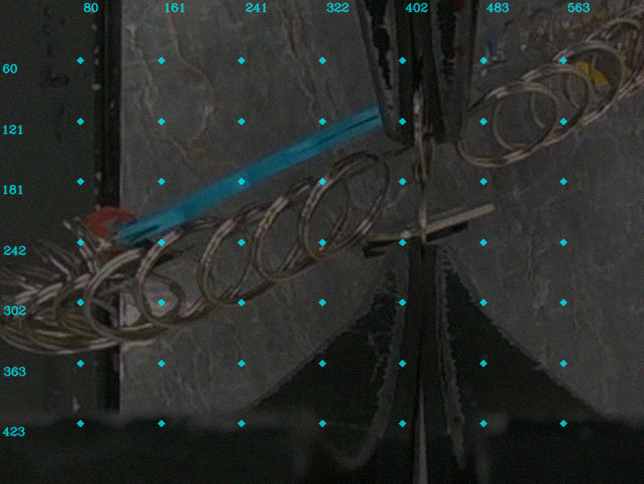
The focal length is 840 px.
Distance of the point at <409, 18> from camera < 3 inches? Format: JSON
{"answer": false}
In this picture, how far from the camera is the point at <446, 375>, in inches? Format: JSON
{"answer_in": 3.6}
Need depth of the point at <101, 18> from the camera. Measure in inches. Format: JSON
{"answer_in": 12.3}
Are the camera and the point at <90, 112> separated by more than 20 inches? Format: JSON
{"answer": false}
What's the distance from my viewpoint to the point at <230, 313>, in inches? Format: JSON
{"answer_in": 12.9}
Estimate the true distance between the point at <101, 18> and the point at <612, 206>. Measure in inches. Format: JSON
{"answer_in": 8.4}
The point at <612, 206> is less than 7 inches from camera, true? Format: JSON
{"answer": false}
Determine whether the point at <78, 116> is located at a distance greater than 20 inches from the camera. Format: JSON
{"answer": false}
